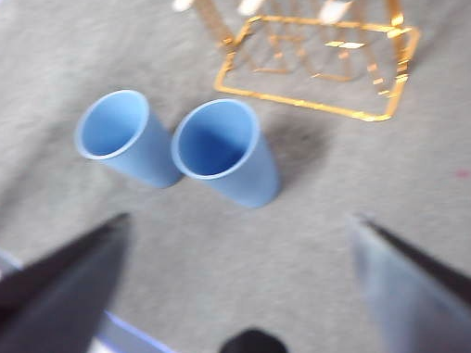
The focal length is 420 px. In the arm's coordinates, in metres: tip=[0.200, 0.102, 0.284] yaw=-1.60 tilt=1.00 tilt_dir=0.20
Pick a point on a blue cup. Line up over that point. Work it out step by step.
Blue cup: at (219, 145)
Where the gripper would land: (354, 349)
Gap right in the image ≈ -0.109 m
Gap up in the image ≈ 0.191 m
Image right, in the arm's axes = (cos(yaw), sin(yaw)) = (cos(-1.60), sin(-1.60)) = (-0.029, -1.000)
Image up, in the arm's axes = (-sin(yaw), cos(yaw)) = (1.000, -0.029)
Move = gap right × image right + gap up × image up = -0.109 × (-0.029, -1.000) + 0.191 × (1.000, -0.029) = (0.194, 0.103) m
New position = tip + move = (0.200, 0.102) + (0.194, 0.103) = (0.394, 0.205) m
Length of the move = √(0.194² + 0.103²) = 0.220 m
Already lined up (within 0.02 m)? 0.220 ≥ 0.02, so no
